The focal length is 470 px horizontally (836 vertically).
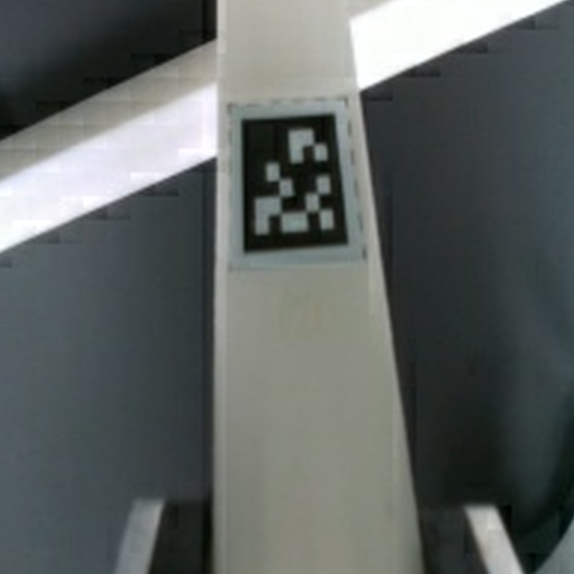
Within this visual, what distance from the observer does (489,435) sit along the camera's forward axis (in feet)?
1.20

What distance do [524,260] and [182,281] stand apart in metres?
0.22

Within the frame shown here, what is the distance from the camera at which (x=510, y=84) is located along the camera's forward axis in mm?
263

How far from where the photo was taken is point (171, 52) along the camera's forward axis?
238 mm

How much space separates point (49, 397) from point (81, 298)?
5.6 centimetres

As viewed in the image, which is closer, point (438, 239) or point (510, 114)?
point (510, 114)

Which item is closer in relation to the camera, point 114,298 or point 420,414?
point 114,298

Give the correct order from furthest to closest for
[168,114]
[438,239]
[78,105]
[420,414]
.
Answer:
[420,414] > [438,239] > [78,105] > [168,114]

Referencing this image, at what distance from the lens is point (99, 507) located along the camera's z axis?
360 millimetres

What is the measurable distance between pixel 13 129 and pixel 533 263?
1.026 ft

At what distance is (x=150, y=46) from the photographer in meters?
0.24

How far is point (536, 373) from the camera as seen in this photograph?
34.4 cm

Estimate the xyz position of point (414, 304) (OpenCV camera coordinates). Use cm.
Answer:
(8.5, 0.7, 31.4)

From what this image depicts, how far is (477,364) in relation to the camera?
337 millimetres

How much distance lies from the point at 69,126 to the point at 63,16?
0.097ft

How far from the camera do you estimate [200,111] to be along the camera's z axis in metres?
0.22

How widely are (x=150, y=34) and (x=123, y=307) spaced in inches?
4.18

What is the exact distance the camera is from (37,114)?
9.59 inches

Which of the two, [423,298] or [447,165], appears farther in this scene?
[423,298]

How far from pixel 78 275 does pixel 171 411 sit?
84mm

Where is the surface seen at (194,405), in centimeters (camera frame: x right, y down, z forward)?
(-6.5, 4.7, 33.1)

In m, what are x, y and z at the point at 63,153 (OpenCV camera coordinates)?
(-0.106, -0.036, 0.222)

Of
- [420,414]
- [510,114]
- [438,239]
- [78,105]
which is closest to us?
[78,105]
